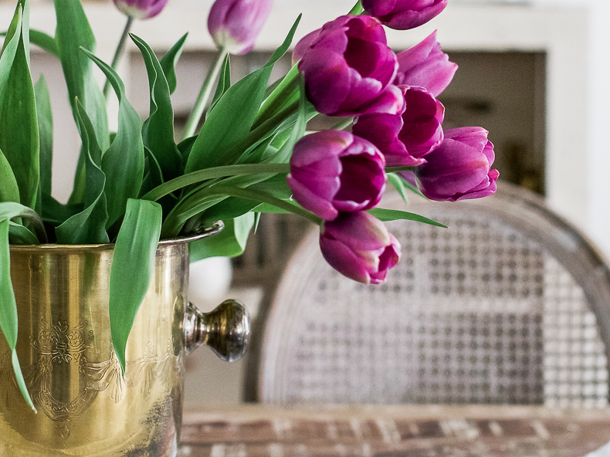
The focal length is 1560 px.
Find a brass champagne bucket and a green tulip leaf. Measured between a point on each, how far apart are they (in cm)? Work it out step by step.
Brass champagne bucket: pixel (76, 401), depth ~ 99.2 cm
Green tulip leaf: pixel (16, 112), depth ~ 101.3 cm
Offset in the image plane ~ 18.9 cm
Depth offset = 101.3 - 99.2 = 2.1 cm
Total distance = sqrt(offset in the image plane**2 + depth offset**2) = sqrt(18.9**2 + 2.1**2) = 19.0 cm
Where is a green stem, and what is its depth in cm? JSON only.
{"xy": [214, 176], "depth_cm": 97.7}
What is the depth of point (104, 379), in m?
0.997
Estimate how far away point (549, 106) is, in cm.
242.7
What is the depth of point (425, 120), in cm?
94.0
